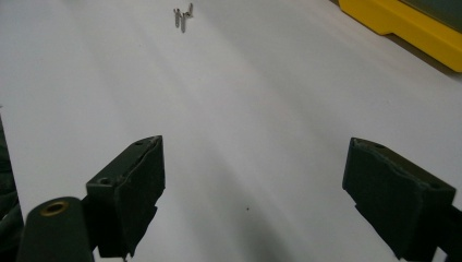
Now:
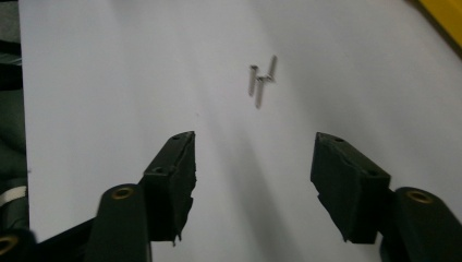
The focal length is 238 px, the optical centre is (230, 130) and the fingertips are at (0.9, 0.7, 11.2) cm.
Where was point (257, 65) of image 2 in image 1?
[179, 8]
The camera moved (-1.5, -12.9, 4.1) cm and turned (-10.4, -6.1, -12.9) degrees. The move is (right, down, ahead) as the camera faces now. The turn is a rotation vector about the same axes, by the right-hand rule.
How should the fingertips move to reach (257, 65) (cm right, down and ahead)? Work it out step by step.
Same point in image 1: (179, 8)
Lens distortion: small
Corrected for the turn = (179, 8) rotated by (10.4, 6.1, 12.9) degrees = (237, -57)
Disparity in y = -57 - 65 = -122 px
Pixels from centre = -57 - 130 = -187 px
Depth = (focal length * move down - pixels from centre * move ahead) / disparity = (238 * (-12.9) - (-187) * 4.1) / (-122) = (-3070.2 - (-766.7)) / (-122) = -2303.5 / (-122) = 18.9 cm
Right of the camera = (x - centre x) * depth / focal length = (257 - 230) * 18.9 / 238 = 2.1 cm
Down from the camera = (y - centre y) * depth / focal length = (65 - 130) * 18.9 / 238 = -5.2 cm
Offset = (right, down, depth) - fingertips = (2.1, -5.2, 18.9) - (0.9, 0.7, 11.2) = (1.2, -5.9, 7.7) cm
Between the fingers? no
